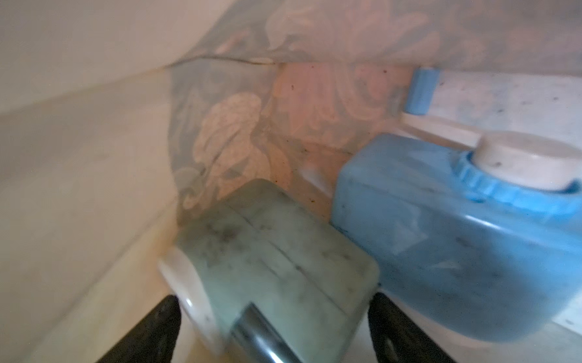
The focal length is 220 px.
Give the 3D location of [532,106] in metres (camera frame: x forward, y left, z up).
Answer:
(0.103, -0.104, 0.031)

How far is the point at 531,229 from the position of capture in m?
0.08

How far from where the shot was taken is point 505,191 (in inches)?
3.32

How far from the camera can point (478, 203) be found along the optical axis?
0.279 feet

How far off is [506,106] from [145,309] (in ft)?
0.64

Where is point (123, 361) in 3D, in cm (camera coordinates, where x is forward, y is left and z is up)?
(6.0, 4.8, -4.8)

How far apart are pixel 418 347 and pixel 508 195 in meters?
0.06

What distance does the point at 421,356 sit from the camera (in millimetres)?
69

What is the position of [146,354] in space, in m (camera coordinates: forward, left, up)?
(0.069, 0.048, -0.053)

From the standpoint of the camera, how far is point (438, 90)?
0.380 feet

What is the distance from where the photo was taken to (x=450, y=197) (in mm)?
87

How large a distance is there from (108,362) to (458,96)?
0.548ft

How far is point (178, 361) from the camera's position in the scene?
0.12m

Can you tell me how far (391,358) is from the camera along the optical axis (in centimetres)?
8.6

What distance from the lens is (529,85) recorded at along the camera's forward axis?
101 mm

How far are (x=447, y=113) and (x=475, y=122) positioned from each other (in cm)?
1.2

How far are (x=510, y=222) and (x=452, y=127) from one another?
2.01 inches

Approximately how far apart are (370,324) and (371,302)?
1.3 cm
